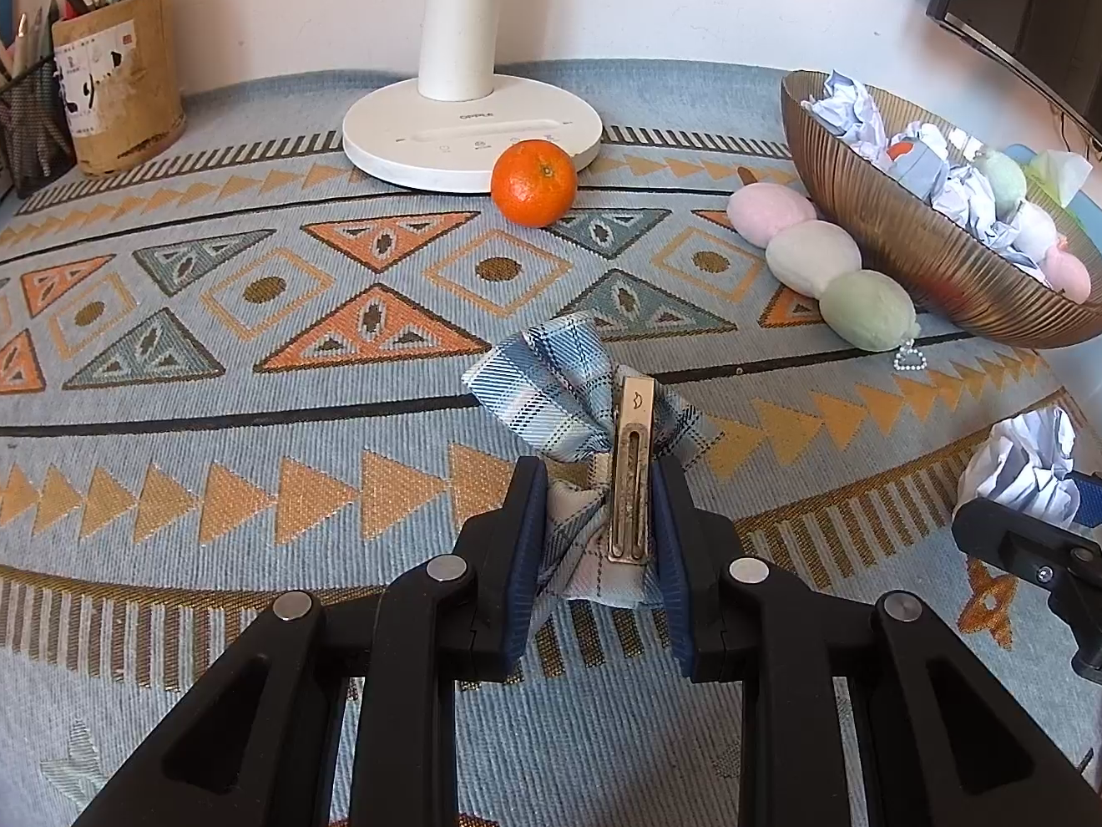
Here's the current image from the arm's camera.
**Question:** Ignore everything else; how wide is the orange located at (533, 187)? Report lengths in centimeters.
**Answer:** My estimate is 3.8 centimeters.

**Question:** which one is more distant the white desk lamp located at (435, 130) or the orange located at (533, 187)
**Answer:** The more distant is the white desk lamp.

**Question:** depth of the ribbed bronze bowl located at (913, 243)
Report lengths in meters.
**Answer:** Estimated at 0.190 meters.

